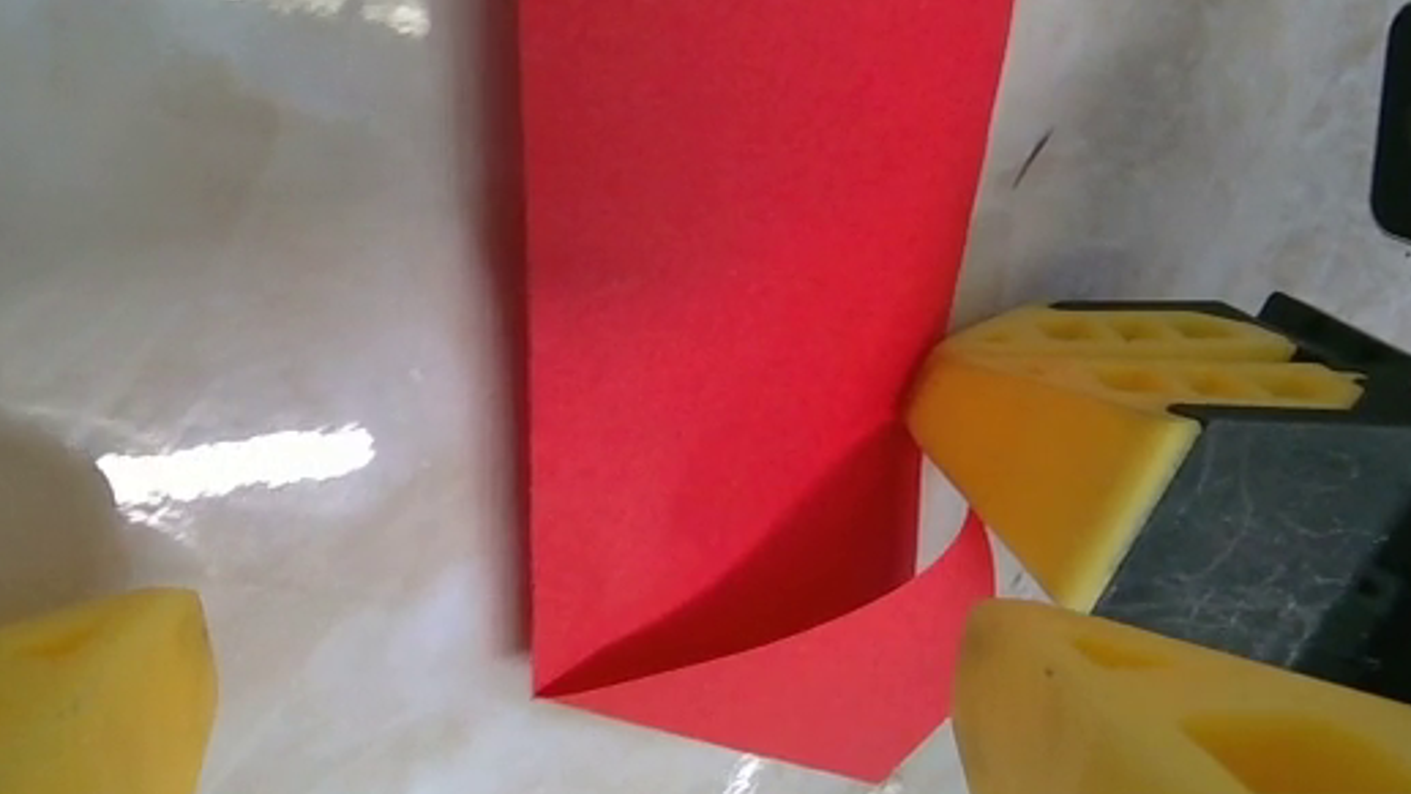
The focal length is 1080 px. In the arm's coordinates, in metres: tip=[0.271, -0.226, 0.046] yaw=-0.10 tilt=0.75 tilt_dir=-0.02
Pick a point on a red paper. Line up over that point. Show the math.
Red paper: pixel (768, 25)
Where the gripper would land: (379, 486)
Error right in the picture ≈ 0.051 m
Error up in the picture ≈ 0.043 m
Picture right, in the arm's axes = (cos(yaw), sin(yaw)) = (cos(-0.10), sin(-0.10)) = (0.995, -0.100)
Picture up, in the arm's axes = (-sin(yaw), cos(yaw)) = (0.100, 0.995)
Move = error right × picture right + error up × picture up = 0.051 × (0.995, -0.100) + 0.043 × (0.100, 0.995) = (0.055, 0.038) m
Target = tip + move = (0.271, -0.226) + (0.055, 0.038) = (0.326, -0.188) m
Length of the move = √(0.055² + 0.038²) = 0.067 m
Lined up to begin with (within 0.02 m)? 0.067 ≥ 0.02, so no
